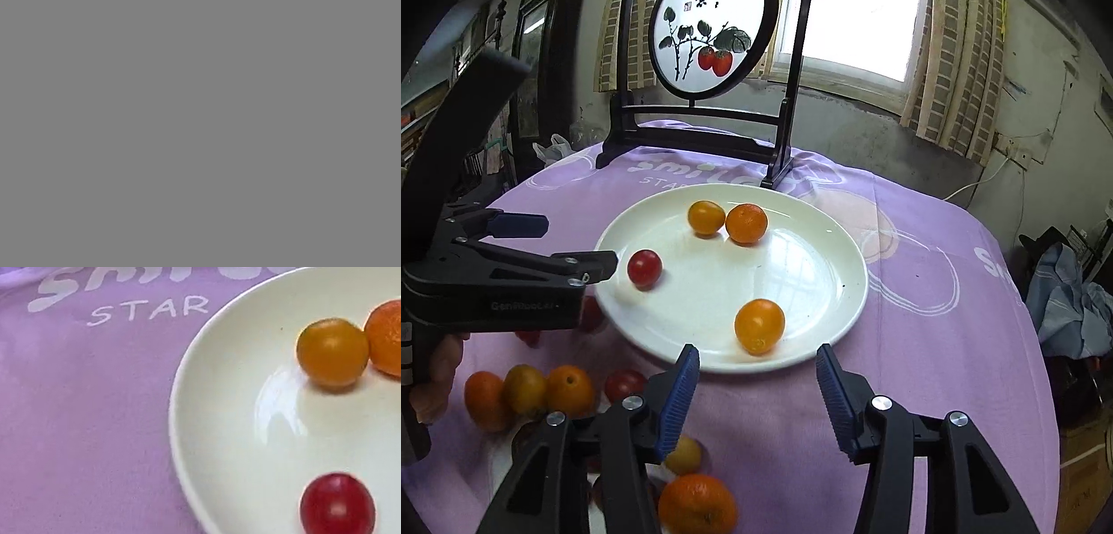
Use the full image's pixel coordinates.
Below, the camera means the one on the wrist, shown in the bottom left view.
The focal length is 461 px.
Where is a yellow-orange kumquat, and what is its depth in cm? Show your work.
Position in the image: (332, 354)
Edges: (332, 318), (332, 392)
Apparent size = 392 - 318 = 74 px
Real size ≈ 3.9 cm
Distance = focal length * real size / apparent size = 461 * 3.9 / 74 = 24.3 cm
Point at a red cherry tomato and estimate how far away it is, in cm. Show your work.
Position in the image: (337, 514)
Edges: (302, 527), (374, 503)
Apparent size = sqrt((374 - 302)^2 + (527 - 503)^2) = 76 px
Real size ≈ 2.9 cm
Distance = focal length * real size / apparent size = 461 * 2.9 / 76 = 17.6 cm
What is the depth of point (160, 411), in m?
0.249
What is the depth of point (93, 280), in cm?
34.0
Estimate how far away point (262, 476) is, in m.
0.213
